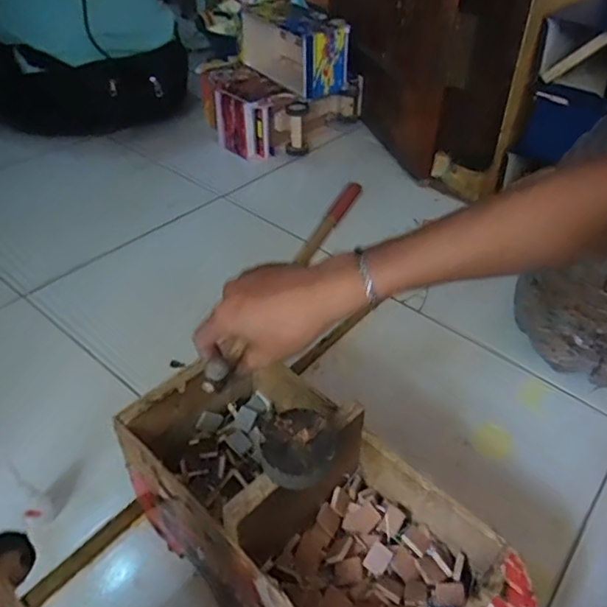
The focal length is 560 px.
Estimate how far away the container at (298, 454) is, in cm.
46.4
